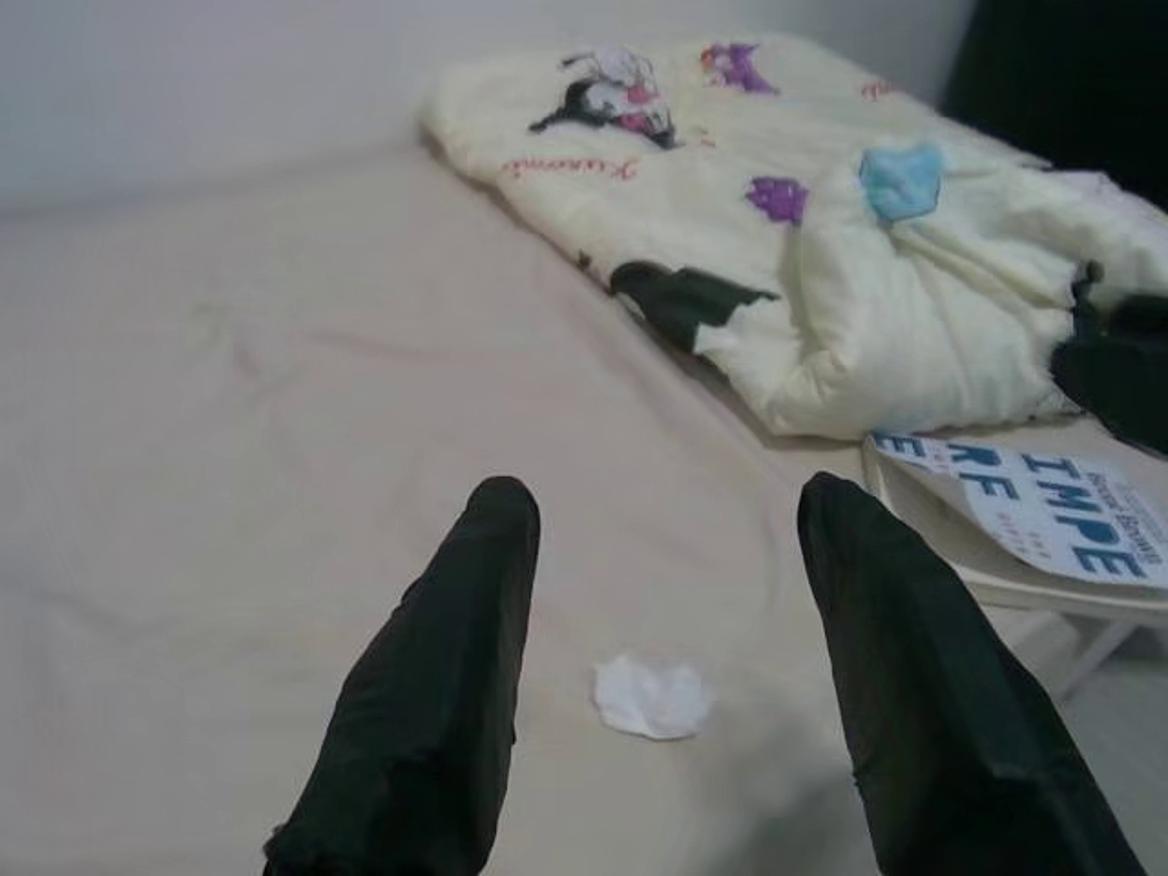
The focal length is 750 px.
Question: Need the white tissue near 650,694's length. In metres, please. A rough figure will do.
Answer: 0.07 metres

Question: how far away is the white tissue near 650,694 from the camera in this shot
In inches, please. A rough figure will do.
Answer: 18 inches

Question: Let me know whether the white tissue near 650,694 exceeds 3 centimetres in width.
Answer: yes

